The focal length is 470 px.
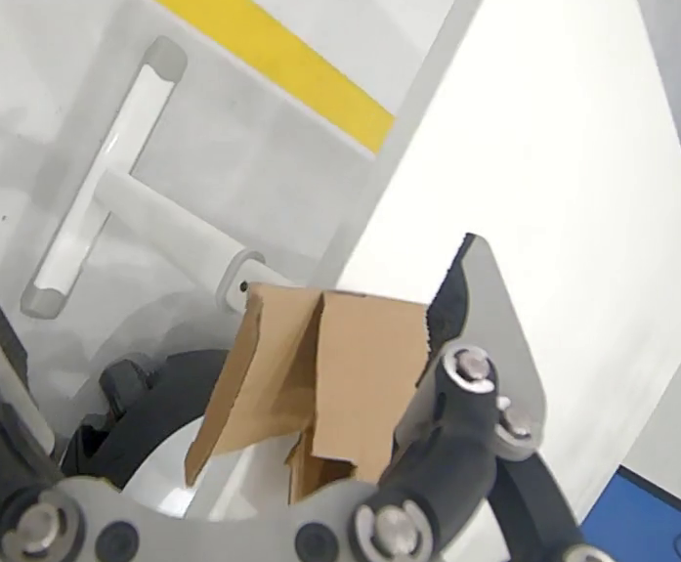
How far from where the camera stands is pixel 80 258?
0.690m

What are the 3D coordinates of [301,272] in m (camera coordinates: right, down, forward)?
(-0.090, -0.020, 1.108)

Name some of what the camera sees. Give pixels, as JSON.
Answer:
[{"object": "carton", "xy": [358, 367]}]

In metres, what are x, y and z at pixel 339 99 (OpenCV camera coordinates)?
(0.004, -0.386, 0.990)

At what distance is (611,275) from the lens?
502 millimetres

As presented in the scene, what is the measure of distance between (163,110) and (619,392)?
2.605ft

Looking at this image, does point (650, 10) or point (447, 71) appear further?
point (650, 10)

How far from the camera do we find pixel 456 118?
0.234m

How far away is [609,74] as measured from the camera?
332mm

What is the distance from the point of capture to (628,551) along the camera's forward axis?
121.62 inches

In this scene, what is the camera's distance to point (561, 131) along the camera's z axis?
1.032 feet

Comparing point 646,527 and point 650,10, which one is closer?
point 650,10

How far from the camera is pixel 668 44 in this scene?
216.0 centimetres

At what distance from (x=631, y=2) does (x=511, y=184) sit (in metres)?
0.151

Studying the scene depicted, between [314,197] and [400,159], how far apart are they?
0.839 m

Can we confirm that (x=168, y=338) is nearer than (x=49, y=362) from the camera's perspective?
No

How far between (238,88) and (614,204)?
0.619 metres

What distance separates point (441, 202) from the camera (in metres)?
0.251
